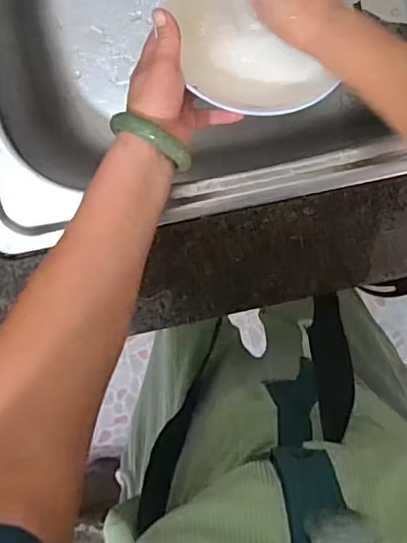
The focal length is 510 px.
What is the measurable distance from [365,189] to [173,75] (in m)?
0.199

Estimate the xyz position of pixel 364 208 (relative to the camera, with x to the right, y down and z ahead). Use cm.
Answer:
(14.6, -5.8, 45.6)

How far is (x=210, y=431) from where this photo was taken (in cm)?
46.6

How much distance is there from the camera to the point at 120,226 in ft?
1.206

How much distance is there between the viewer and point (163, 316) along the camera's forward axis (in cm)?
49.7

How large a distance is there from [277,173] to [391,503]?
28.6cm

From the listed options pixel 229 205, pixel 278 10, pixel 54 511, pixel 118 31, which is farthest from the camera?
pixel 118 31

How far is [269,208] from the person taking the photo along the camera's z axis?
461 mm

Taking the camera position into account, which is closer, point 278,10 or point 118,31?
point 278,10

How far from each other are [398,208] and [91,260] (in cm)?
27.3

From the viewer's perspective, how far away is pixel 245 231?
47.0cm

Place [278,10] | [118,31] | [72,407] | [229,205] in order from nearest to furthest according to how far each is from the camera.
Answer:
1. [72,407]
2. [278,10]
3. [229,205]
4. [118,31]

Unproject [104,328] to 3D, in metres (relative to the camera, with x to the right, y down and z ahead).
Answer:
(-0.060, 0.030, 0.355)

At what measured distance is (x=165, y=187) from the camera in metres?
0.391

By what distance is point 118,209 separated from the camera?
37.0 centimetres

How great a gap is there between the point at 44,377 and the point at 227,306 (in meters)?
0.203

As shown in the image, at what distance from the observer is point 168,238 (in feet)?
1.542

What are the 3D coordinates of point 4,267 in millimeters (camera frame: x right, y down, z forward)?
(-174, -11, 491)

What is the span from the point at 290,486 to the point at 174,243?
10.08 inches

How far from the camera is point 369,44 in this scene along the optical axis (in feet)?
1.144

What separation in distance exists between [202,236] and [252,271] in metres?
0.056

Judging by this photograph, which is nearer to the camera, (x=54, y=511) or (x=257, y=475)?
(x=257, y=475)

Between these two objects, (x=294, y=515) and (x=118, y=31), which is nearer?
(x=294, y=515)
